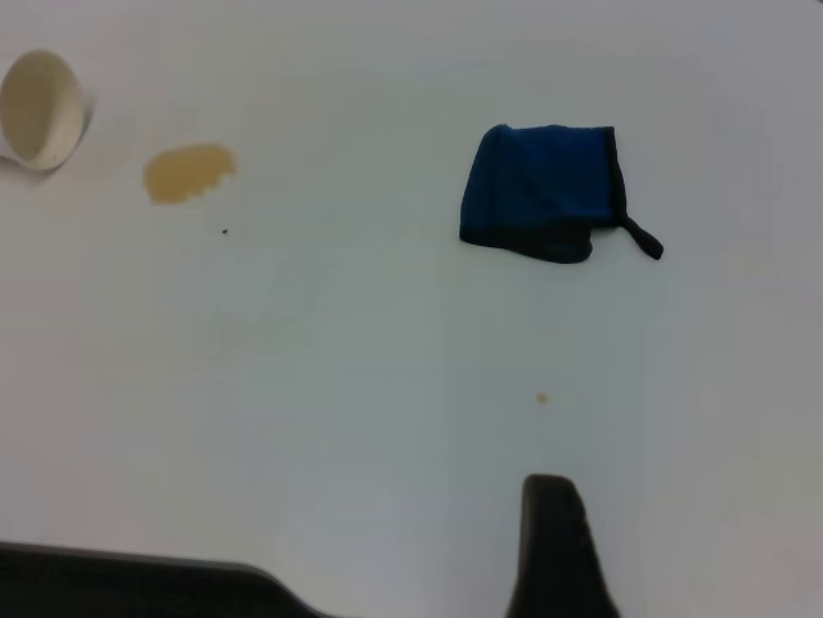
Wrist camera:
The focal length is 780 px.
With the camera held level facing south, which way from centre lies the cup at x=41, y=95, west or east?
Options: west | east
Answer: east
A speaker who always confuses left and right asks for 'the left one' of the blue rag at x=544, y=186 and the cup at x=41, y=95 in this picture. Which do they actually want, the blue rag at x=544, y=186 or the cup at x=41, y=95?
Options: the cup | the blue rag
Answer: the blue rag
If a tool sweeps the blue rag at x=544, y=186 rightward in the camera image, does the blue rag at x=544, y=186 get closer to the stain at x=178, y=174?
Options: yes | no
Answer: no
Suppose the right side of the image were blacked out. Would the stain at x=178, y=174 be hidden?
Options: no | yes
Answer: no
